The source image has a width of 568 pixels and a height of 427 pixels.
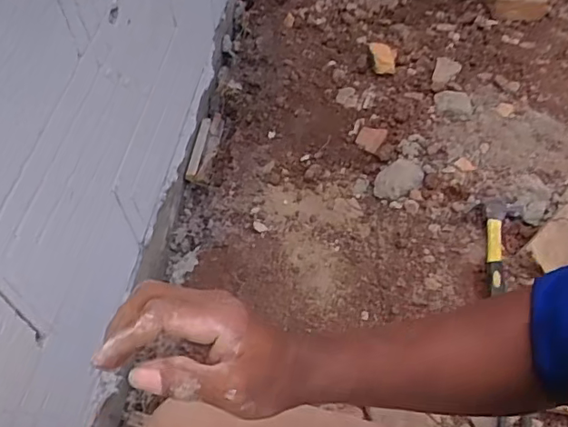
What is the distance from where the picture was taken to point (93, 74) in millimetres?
675

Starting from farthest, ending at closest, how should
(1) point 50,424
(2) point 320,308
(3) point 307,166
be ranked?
(3) point 307,166
(2) point 320,308
(1) point 50,424

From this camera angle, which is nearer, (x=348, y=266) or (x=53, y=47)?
(x=53, y=47)

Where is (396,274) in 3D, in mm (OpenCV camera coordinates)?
(178, 97, 876)

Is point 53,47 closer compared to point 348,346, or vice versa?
point 348,346

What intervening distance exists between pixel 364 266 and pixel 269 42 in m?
0.608

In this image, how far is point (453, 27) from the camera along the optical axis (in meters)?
1.096

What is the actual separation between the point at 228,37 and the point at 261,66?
0.213 m

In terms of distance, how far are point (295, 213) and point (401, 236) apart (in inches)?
7.47

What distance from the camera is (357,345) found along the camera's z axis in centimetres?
38.5

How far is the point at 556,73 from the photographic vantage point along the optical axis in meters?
1.010

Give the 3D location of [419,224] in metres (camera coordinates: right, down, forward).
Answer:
(0.223, 0.019, 0.904)

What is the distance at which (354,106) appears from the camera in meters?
1.038

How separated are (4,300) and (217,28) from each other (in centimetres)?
89.7

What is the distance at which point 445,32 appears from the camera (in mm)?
1091

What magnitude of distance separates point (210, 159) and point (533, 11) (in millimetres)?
716

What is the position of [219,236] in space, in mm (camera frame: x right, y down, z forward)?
(-119, 42, 1011)

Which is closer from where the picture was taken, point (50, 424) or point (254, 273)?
point (50, 424)

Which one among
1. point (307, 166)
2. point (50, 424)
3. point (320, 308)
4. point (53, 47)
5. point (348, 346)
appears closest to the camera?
point (348, 346)

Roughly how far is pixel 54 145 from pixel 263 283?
1.331 ft

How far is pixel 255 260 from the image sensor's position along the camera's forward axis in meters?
0.933

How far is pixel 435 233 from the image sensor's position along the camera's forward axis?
89.3 centimetres

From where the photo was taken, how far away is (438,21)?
111.8 cm
